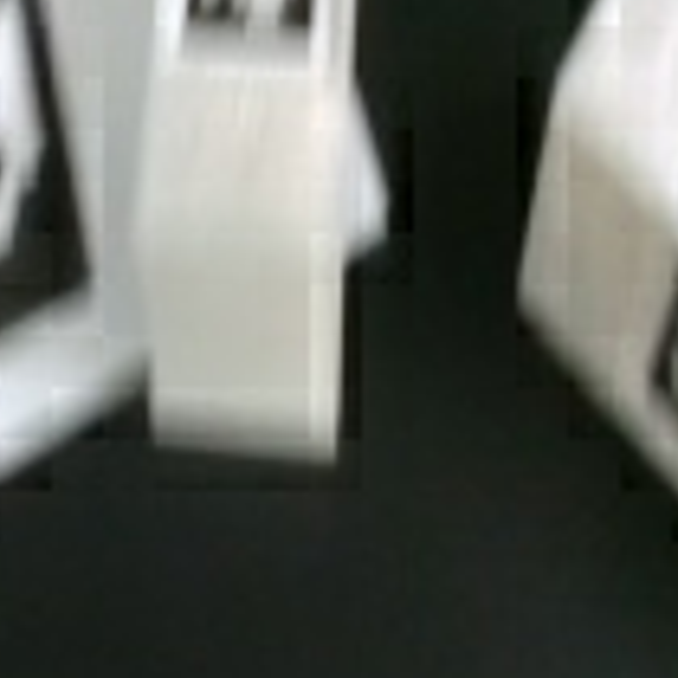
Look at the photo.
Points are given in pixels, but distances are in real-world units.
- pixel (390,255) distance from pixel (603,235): 3.7cm
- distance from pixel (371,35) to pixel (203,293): 5.6cm
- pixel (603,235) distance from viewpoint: 15.2cm
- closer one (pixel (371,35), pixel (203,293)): pixel (203,293)
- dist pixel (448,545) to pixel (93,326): 6.2cm
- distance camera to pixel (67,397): 16.6cm
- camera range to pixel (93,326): 17.0cm
